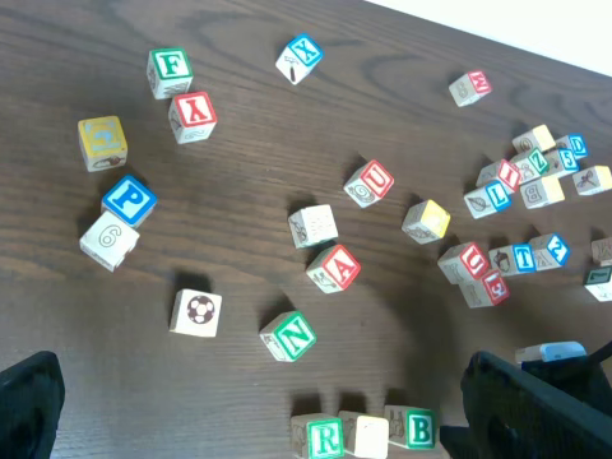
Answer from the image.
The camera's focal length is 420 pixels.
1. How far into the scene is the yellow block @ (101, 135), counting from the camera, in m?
I'd say 0.311 meters.
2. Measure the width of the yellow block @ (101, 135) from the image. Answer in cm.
3.0 centimeters, roughly.
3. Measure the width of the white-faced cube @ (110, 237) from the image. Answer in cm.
That'd be about 3.0 centimeters.
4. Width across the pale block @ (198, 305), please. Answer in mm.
I'd say 33 millimeters.
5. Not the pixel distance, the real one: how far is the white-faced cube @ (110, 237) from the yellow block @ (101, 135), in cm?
Straight line: 8.0 centimeters.
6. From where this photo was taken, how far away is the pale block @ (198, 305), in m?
Its depth is about 0.305 meters.
